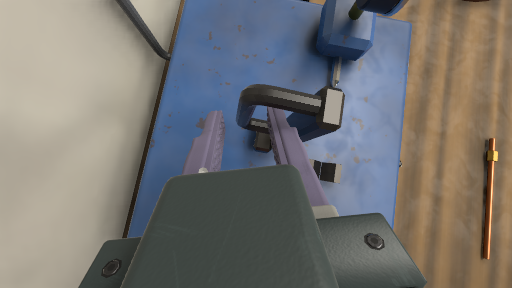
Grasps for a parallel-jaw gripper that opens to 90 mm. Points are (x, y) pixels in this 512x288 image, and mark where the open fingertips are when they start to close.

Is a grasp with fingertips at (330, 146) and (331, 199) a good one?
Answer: Yes

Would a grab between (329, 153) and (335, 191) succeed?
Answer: Yes

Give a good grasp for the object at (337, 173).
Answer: [[322, 198], [339, 148]]

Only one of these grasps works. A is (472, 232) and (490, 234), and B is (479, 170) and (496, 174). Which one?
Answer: B

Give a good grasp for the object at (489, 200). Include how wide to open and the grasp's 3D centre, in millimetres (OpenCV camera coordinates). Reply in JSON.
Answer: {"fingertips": [[478, 195], [499, 198]], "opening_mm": 36, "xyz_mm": [393, 89, 373]}

